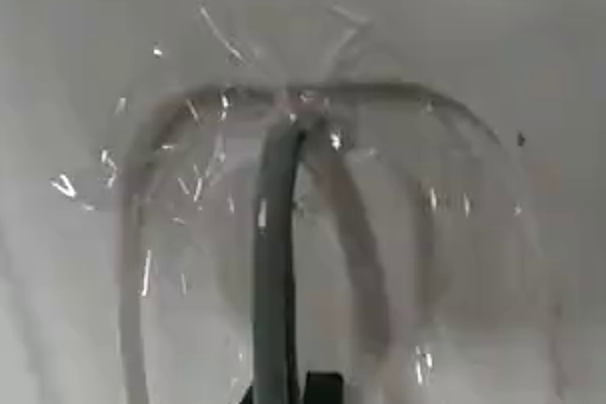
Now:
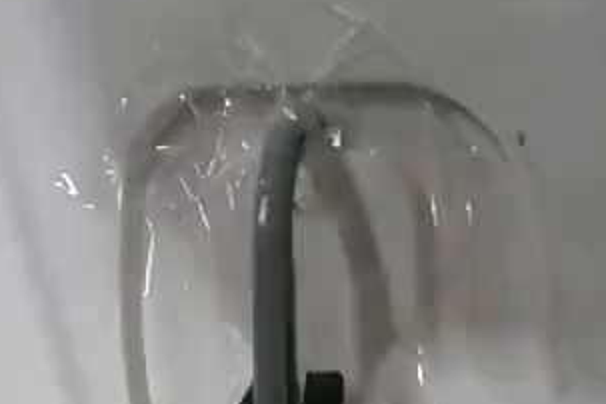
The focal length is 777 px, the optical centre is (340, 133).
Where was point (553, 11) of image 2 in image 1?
[523, 114]
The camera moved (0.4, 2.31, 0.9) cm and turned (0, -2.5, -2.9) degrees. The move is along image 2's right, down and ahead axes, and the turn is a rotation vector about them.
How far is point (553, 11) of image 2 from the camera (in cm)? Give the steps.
Same point in image 1: (523, 114)
Lens distortion: small
Corrected for the turn = (523, 114) rotated by (0, 2.5, 2.9) degrees = (560, 124)
Shift in y = 124 - 11 = 113 px
Pixels from centre = 124 - 133 = -9 px
Depth = (focal length · move down - pixels from centre · move ahead) / shift = (777 · 2.31 - (-9) · 0.9) / 113 = (1794.87 - (-8.1)) / 113 = 1802.97 / 113 = 16.0 cm
